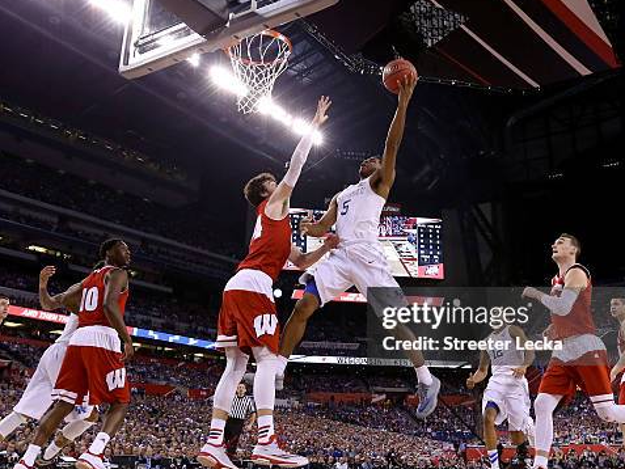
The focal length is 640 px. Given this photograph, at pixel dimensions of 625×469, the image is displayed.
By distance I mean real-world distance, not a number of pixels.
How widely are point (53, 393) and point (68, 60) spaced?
20.9 m

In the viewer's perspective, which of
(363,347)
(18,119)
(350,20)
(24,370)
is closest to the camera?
(350,20)

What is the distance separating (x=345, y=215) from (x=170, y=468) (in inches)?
501

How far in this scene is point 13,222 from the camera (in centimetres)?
2693

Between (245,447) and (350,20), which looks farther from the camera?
(245,447)

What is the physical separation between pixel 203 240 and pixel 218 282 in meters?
2.53

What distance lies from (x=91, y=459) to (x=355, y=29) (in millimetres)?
5332

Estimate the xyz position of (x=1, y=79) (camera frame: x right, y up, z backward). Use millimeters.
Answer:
(-12456, 6228, -25535)

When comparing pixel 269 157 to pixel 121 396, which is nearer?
pixel 121 396

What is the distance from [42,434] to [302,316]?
236 cm

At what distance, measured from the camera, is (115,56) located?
885 inches

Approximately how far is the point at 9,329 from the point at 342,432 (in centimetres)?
1538

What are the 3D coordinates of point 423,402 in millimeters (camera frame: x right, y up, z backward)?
(838, -1269, -4875)

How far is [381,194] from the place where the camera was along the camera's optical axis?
493 cm

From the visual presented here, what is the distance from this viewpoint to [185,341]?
3065cm

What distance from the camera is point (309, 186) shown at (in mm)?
30267

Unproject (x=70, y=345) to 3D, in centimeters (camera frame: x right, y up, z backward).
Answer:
(-200, -92, -527)

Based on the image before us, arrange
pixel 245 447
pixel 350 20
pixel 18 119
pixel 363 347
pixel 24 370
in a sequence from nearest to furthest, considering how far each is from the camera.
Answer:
1. pixel 350 20
2. pixel 245 447
3. pixel 24 370
4. pixel 18 119
5. pixel 363 347

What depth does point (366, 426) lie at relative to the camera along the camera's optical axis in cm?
2713

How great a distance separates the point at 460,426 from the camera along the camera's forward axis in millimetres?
27290

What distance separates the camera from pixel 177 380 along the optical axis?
2905cm

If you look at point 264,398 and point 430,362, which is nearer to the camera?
point 264,398

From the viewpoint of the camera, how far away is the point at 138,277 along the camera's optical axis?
33.3 metres
